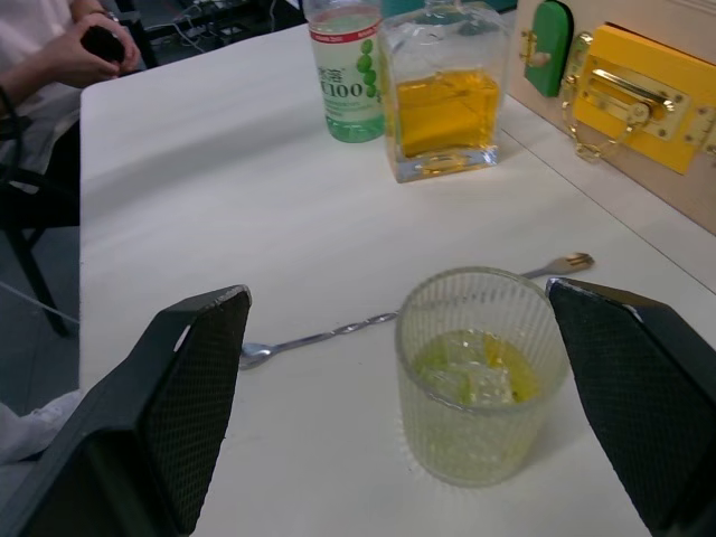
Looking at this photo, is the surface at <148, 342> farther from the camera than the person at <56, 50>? no
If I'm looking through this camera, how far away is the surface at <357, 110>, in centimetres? 41 cm
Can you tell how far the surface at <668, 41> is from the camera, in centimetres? 28 cm
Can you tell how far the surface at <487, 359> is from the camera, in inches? 8 in
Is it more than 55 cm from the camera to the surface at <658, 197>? no
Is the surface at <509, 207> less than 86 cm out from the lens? yes
